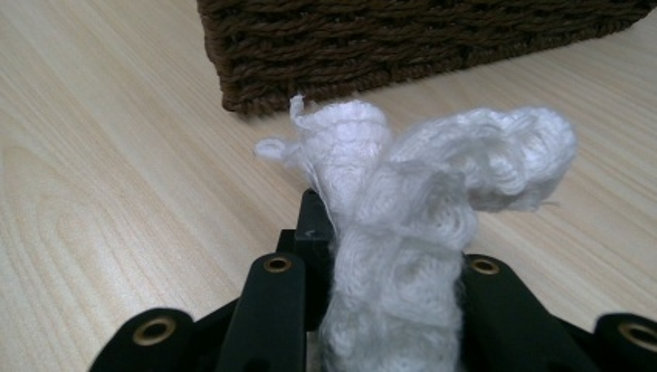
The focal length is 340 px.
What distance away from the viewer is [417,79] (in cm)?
18.8

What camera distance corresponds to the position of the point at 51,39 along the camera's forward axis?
19.7 cm

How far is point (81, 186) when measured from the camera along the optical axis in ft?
0.495

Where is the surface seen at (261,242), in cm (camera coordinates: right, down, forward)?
(-2.8, 2.4, 14.0)

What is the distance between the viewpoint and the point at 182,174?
0.155 metres

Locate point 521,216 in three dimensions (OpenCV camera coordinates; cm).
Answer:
(8.6, 1.4, 14.9)

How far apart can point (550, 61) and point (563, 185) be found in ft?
0.286

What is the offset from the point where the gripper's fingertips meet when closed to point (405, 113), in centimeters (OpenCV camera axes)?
(3.2, -4.4, 6.4)

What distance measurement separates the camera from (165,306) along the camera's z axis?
0.127 metres

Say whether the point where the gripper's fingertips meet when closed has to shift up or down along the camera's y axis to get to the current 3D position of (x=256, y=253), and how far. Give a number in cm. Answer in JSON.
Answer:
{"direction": "down", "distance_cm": 2.1}

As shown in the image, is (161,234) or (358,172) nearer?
(358,172)

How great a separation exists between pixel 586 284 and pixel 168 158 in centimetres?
18.9

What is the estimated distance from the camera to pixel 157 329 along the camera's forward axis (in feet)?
0.197

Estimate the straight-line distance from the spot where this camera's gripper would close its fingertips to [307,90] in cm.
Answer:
8.0

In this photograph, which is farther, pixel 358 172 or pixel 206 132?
pixel 206 132

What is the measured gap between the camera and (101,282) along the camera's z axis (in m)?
0.131

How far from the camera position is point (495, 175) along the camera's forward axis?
0.073 meters

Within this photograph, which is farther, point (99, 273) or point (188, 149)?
point (188, 149)

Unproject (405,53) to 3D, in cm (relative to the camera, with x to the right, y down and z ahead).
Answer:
(3.9, -6.7, 17.0)

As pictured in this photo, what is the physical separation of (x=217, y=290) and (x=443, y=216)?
96mm

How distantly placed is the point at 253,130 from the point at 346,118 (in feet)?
0.273

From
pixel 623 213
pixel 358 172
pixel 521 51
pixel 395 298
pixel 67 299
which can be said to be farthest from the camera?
pixel 521 51

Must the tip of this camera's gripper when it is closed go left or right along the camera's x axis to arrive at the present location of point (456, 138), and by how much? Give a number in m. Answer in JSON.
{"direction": "right", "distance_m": 0.020}

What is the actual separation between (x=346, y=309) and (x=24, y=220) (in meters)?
0.153

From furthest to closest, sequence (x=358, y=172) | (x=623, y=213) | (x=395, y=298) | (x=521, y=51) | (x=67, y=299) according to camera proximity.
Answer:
(x=521, y=51) → (x=623, y=213) → (x=67, y=299) → (x=358, y=172) → (x=395, y=298)

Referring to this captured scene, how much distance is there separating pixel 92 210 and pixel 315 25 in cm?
12.5

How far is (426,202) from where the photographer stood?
0.071m
